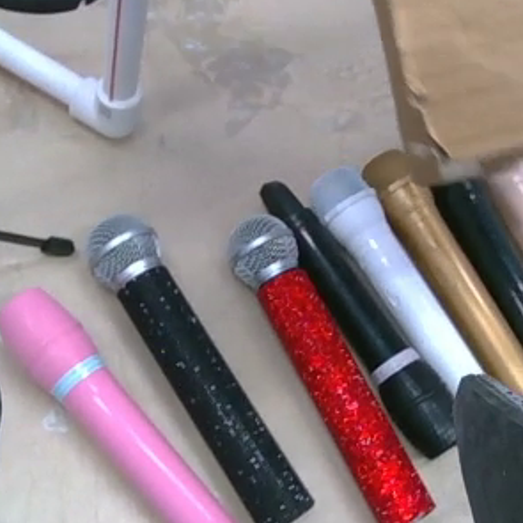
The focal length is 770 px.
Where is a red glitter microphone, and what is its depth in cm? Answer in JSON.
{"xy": [261, 249], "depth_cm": 53.6}
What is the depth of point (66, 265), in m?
0.541
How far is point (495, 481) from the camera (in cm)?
12.2
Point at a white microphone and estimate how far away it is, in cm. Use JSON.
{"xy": [344, 201], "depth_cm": 57.3}
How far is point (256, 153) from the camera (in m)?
0.626
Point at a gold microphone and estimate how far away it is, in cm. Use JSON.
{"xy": [460, 305], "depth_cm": 57.6}
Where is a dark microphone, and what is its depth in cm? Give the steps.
Location: (130, 270)
Edge pixels: (171, 387), (223, 357)
Size in the image = sqrt((223 - 171)**2 + (387 - 357)**2) = 60 px
Real size ~ 3.9 cm
Distance from the camera = focal length * real size / size in the image = 770 * 3.9 / 60 = 50.0 cm
